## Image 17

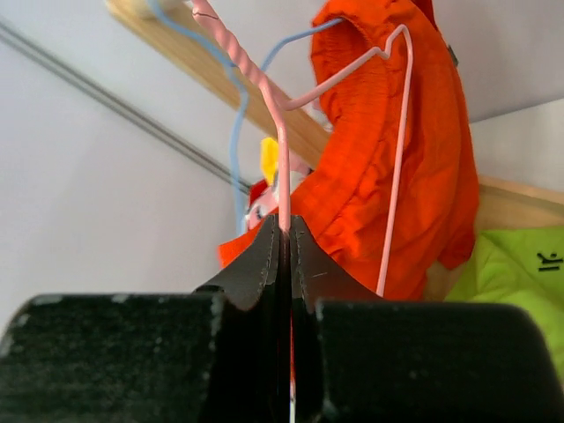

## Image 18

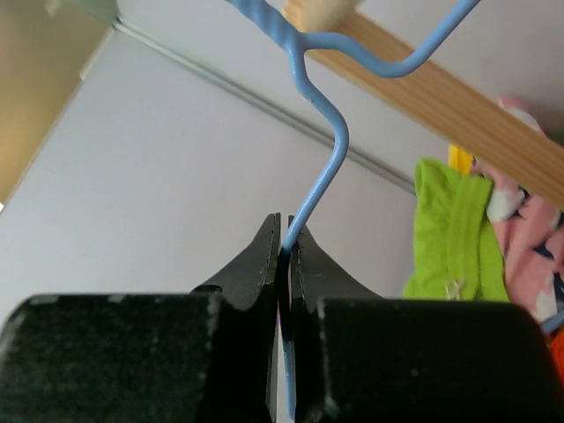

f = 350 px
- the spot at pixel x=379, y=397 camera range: 3.1 cm
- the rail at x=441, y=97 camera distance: 30.2 cm
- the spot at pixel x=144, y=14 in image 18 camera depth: 82.2 cm
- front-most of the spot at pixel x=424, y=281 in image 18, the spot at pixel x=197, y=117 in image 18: the spot at pixel x=424, y=281 in image 18
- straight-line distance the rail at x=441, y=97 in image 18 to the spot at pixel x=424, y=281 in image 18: 41.1 cm
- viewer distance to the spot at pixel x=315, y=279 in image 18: 8.2 cm
